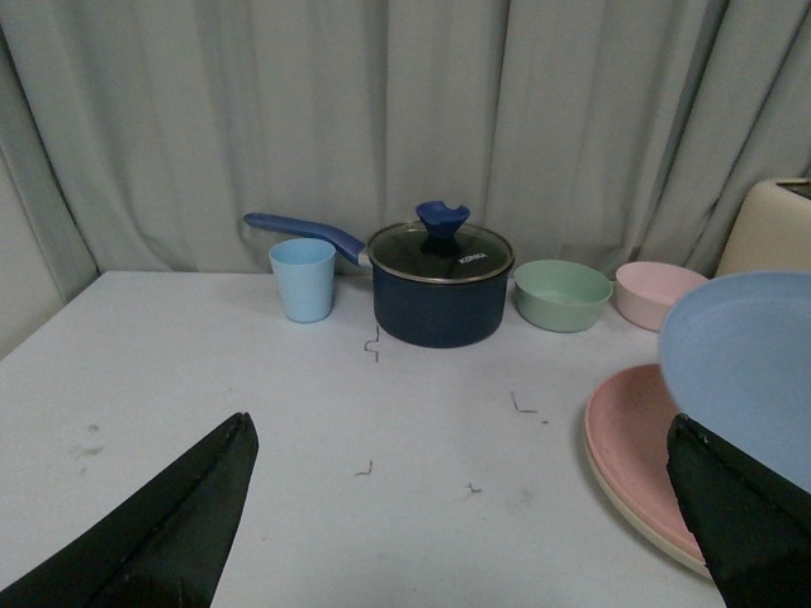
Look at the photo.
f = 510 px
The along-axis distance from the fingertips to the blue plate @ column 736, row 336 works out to 9.6 in.
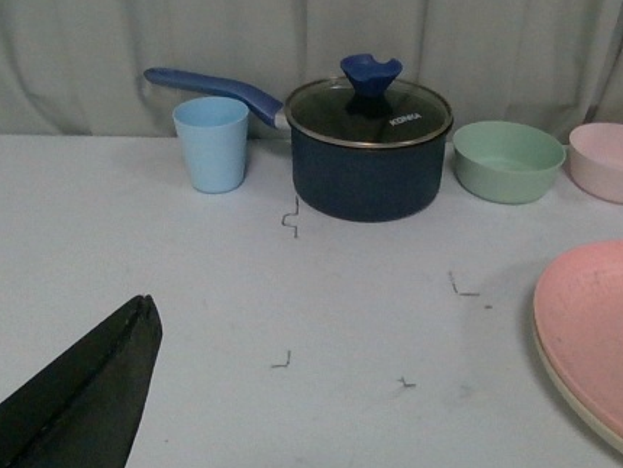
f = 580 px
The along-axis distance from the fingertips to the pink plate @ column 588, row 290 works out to 11.2 in.
